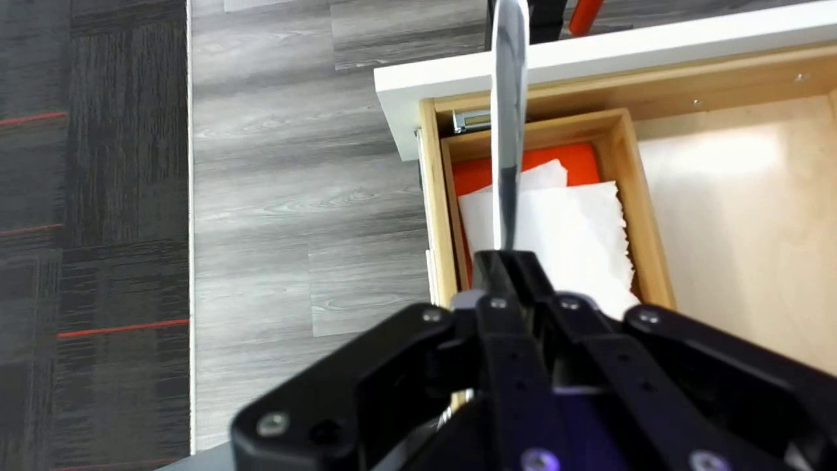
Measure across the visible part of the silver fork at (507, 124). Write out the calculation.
Actual span ≈ 1.2 cm
Opposite edges: (491, 124), (524, 125)
Apparent span = √((524 − 491)² + (125 − 124)²) = 33 px
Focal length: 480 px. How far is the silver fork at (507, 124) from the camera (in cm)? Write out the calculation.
Depth = focal length × actual span ÷ apparent span = 480 × 1.2 ÷ 33 = 17.5 cm
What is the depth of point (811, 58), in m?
0.370
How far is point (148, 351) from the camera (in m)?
1.176
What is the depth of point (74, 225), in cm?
126.1
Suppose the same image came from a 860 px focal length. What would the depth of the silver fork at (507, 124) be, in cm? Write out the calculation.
Depth = focal length × actual span ÷ apparent span = 860 × 1.2 ÷ 33 = 31.3 cm
